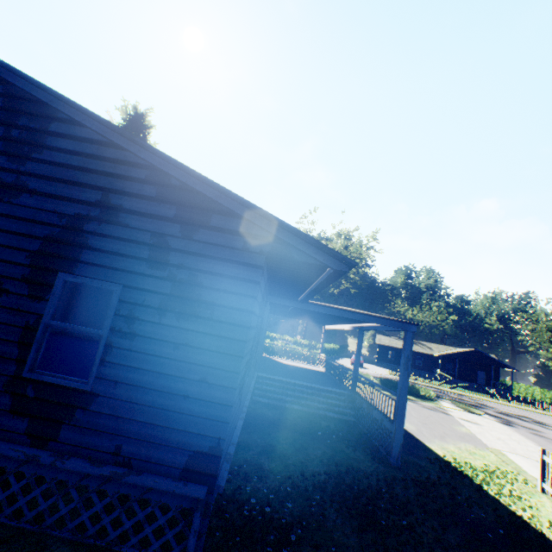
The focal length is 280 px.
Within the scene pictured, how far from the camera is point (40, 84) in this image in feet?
14.0

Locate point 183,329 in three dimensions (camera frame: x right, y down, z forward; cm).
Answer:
(-142, 82, 422)

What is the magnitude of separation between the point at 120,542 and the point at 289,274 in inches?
190

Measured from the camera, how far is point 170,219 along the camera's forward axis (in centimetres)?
454

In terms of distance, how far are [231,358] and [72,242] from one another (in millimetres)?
3160

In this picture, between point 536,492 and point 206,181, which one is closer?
point 206,181

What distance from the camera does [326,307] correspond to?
364 inches

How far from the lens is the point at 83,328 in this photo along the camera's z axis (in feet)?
13.8

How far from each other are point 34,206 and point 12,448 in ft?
11.8

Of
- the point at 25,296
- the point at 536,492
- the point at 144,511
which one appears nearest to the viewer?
the point at 144,511

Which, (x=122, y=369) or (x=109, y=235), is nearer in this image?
(x=122, y=369)

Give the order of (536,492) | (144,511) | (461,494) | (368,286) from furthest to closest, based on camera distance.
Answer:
(368,286)
(536,492)
(461,494)
(144,511)

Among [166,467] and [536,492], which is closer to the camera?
[166,467]

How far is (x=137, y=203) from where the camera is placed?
15.0 ft

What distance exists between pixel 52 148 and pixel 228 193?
11.1ft

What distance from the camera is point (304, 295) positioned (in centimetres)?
770

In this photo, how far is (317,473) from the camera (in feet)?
22.7

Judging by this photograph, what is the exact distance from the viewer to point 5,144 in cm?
474

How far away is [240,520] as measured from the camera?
478 cm

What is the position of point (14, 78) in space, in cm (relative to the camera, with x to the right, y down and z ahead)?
(-415, -314, 438)

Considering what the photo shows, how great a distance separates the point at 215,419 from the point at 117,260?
287 centimetres

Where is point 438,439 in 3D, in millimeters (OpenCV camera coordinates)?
(7239, 7277, 12289)

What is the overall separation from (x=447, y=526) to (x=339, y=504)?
2335mm
